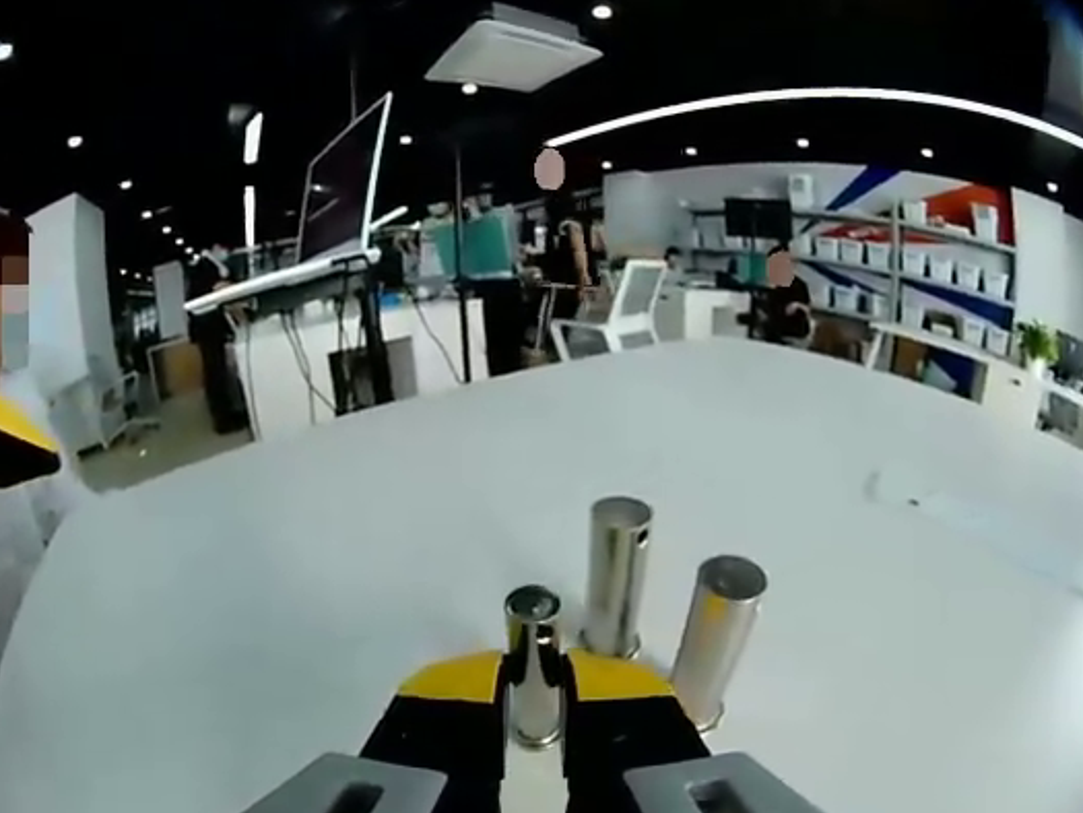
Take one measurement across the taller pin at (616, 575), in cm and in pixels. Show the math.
Physical size ≈ 1.8 cm
Endpoints: (589, 574), (645, 578)
Size in the image = √((645 − 589)² + (578 − 574)²) = 56 px
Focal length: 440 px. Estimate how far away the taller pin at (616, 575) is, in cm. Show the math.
Depth = focal length × physical size / size in the image = 440 × 1.8 / 56 = 14.1 cm
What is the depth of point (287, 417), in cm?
168.5
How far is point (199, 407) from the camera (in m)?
3.369
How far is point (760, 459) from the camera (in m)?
0.304
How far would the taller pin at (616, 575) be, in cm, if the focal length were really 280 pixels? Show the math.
Depth = focal length × physical size / size in the image = 280 × 1.8 / 56 = 9.0 cm
